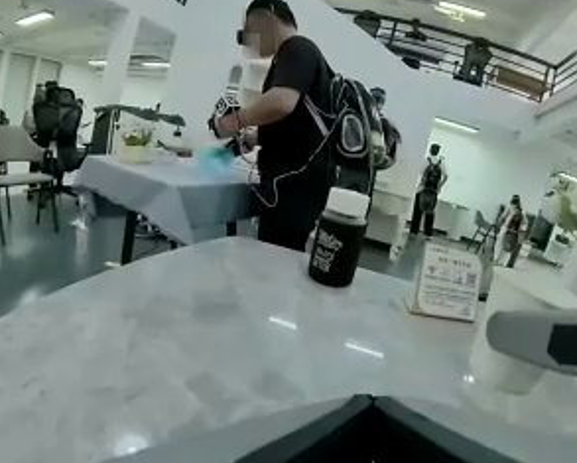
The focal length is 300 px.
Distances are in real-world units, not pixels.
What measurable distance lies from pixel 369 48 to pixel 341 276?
352.9cm

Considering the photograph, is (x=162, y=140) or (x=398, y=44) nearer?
(x=162, y=140)

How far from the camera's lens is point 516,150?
3.954 m

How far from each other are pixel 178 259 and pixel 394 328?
352mm

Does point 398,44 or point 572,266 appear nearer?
point 572,266

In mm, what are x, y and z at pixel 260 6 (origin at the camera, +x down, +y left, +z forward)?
(-936, 161, 1126)

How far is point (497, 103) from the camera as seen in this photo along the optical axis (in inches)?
147.81

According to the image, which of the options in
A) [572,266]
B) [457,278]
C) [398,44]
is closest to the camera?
[457,278]

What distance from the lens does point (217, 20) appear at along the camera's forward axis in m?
3.569

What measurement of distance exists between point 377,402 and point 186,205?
3.385ft

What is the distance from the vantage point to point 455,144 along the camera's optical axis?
4352 mm

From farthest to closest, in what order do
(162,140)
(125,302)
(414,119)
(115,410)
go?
(162,140) > (414,119) > (125,302) > (115,410)

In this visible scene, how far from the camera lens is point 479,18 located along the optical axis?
13.628ft

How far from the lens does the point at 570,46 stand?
9.709ft

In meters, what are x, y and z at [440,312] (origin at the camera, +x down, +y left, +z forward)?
(0.130, -0.236, 0.418)

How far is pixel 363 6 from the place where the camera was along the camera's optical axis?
16.493ft

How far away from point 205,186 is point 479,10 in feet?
20.476

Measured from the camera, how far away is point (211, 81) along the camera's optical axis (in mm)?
3713

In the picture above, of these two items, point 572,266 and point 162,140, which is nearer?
point 572,266

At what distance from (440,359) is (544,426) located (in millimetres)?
146

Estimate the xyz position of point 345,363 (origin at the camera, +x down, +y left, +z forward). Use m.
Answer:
(0.141, -0.056, 0.295)

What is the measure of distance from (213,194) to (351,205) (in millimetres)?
796

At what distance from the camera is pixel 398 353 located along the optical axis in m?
0.321
